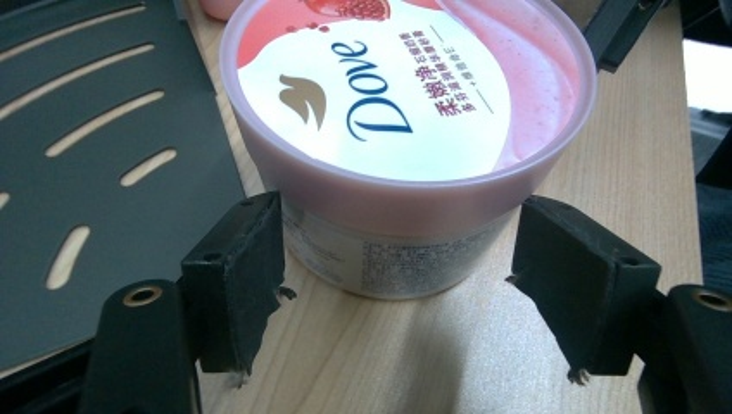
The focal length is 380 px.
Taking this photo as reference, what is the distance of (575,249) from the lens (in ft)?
0.24

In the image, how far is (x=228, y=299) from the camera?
0.216 feet

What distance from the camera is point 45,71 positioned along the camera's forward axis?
0.621 ft

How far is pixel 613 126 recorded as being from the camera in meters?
0.18

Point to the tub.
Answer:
[406, 130]

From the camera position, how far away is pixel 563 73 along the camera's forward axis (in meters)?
0.08

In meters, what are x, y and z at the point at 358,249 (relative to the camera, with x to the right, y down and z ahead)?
(-0.001, 0.010, 0.090)

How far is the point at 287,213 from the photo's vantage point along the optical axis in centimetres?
9.6

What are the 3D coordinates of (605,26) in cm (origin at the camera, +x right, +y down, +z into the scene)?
(7.4, -5.5, 11.3)

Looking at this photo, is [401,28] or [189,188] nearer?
[401,28]

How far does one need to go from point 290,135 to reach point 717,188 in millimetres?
335

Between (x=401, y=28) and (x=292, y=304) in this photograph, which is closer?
(x=401, y=28)

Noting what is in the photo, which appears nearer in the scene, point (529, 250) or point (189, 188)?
point (529, 250)

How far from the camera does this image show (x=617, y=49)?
0.369 feet

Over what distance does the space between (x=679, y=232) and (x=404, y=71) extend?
0.473 ft

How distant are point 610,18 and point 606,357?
3.97 inches

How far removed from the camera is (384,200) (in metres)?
0.07

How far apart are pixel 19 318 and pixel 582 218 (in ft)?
0.56
